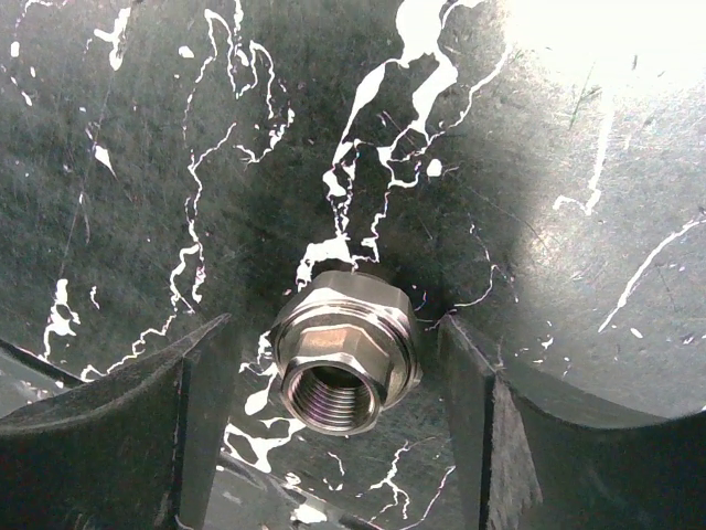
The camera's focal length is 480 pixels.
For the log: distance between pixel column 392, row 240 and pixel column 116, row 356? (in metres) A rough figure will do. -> 0.12
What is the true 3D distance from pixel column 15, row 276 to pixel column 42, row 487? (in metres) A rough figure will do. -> 0.14
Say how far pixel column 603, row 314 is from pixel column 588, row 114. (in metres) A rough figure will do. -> 0.06
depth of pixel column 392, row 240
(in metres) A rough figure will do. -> 0.14
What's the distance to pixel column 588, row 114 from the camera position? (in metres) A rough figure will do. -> 0.12
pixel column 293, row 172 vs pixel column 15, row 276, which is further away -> pixel column 15, row 276
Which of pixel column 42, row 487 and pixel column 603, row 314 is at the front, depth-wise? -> pixel column 42, row 487
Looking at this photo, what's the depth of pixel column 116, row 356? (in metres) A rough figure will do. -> 0.18
